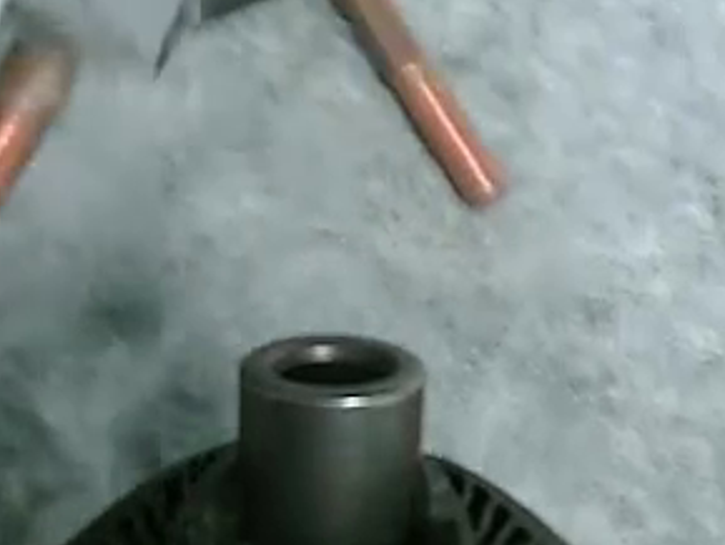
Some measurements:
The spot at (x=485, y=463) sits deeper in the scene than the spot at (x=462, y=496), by 72 millimeters.
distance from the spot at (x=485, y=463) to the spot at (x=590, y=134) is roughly 82 millimeters
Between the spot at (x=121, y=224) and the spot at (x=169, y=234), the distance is 8 millimeters.
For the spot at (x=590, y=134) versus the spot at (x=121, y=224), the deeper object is the spot at (x=590, y=134).
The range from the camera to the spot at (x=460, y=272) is 211 millimeters.
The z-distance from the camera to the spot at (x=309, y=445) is 110 millimeters.
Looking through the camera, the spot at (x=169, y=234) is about 198 millimeters away.
